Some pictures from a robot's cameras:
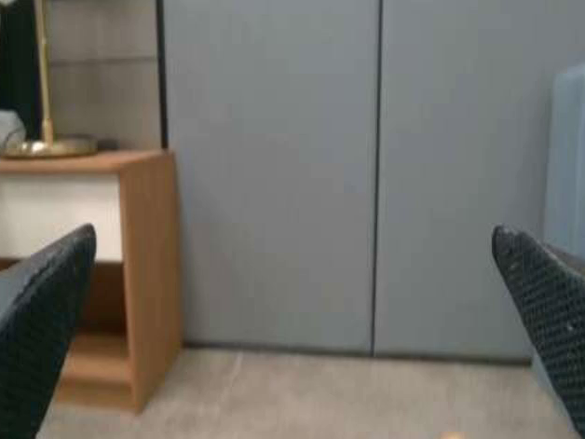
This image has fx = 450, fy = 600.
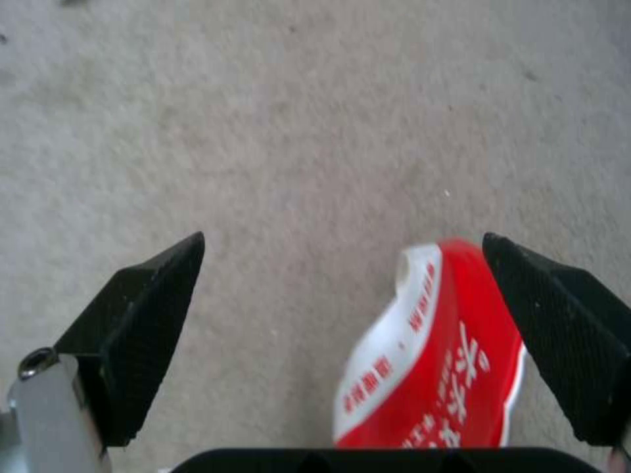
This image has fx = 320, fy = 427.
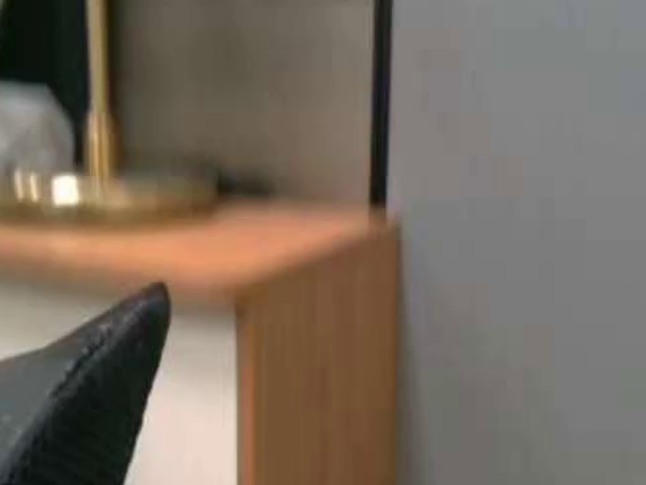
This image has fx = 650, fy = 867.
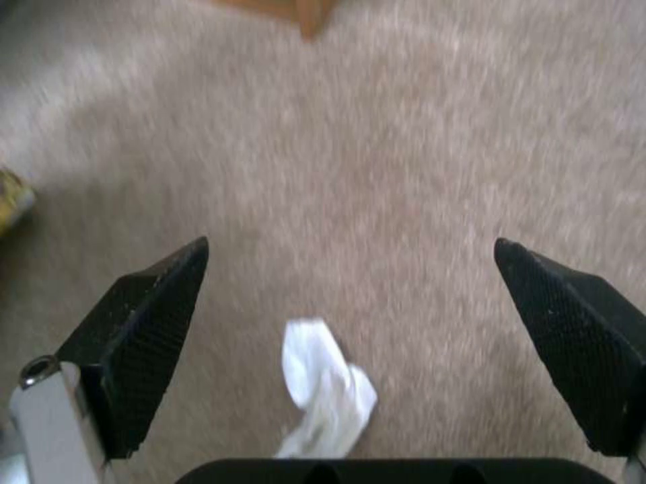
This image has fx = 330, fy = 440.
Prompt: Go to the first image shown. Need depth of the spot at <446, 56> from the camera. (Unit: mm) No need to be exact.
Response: Its depth is about 1088 millimeters.

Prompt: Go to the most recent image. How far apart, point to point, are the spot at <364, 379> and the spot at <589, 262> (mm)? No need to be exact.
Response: My estimate is 158 millimeters.

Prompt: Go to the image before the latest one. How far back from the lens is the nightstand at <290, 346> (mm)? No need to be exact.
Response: Looks like 517 millimeters.

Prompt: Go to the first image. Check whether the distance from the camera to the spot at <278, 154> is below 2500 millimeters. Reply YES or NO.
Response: YES

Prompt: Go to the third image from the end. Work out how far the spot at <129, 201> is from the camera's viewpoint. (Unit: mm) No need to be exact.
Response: I'd say 256 millimeters.

